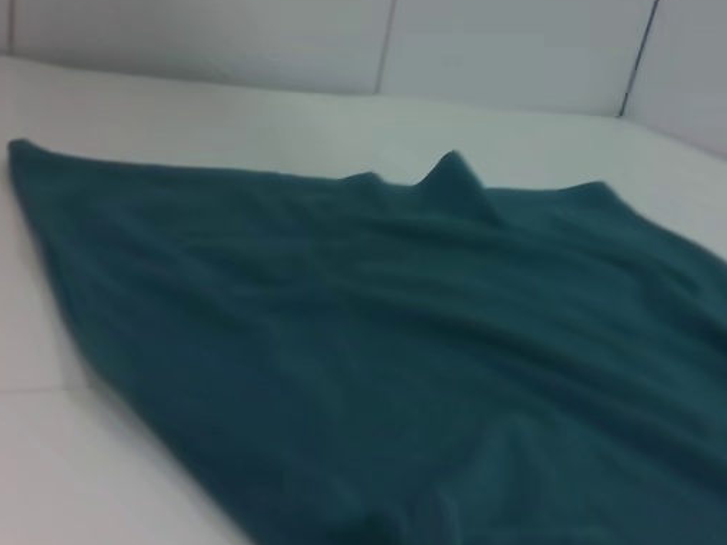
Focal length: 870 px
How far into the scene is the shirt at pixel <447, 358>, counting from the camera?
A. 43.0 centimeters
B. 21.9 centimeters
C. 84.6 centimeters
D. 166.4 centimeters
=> A
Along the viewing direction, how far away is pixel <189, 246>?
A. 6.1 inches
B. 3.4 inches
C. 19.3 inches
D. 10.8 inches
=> C
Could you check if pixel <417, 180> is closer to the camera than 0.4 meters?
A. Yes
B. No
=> B
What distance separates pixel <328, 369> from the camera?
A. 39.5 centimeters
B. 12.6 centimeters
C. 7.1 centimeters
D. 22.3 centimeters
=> A
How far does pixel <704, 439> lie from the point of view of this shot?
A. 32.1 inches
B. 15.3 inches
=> B
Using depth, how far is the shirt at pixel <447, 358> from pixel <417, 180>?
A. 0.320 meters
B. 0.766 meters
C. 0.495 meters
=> A
